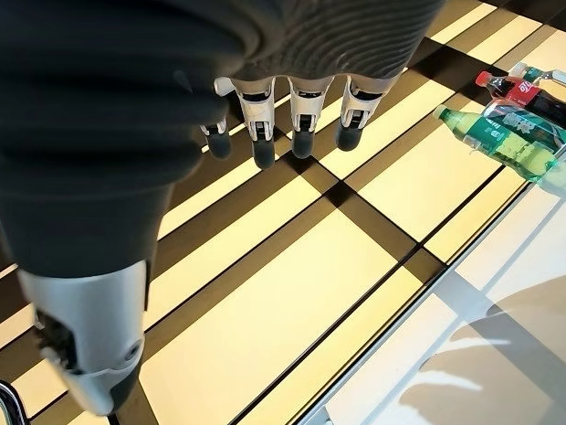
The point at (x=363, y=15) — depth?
Close to 2.9 inches.
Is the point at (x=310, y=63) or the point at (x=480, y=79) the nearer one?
The point at (x=310, y=63), by the look of it.
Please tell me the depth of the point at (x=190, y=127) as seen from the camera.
Roughly 2.4 inches from the viewpoint.
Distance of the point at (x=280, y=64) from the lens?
3.4 inches or so.
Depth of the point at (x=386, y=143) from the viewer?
31.5 inches or so.
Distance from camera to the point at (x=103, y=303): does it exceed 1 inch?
Yes
